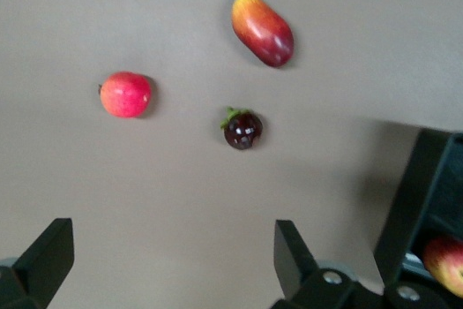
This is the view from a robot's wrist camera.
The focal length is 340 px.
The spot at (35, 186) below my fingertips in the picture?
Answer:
No.
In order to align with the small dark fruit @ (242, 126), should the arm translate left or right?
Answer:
I'm going with right.
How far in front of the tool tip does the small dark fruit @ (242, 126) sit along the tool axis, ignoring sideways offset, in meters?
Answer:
Around 0.349 m to go.
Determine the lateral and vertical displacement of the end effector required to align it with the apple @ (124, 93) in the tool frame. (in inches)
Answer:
You'd move 3.9 in to the left and 2.1 in up.
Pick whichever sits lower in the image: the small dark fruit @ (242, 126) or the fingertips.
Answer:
The fingertips are lower in the image.
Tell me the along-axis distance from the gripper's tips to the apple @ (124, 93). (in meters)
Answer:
0.371 m forward.
